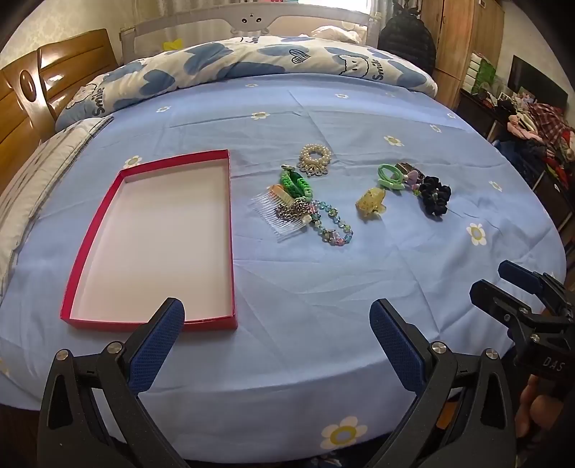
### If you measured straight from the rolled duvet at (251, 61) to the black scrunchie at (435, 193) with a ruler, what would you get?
830 mm

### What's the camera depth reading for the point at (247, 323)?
194 mm

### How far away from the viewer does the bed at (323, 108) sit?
535 mm

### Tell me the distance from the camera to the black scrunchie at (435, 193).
301 mm

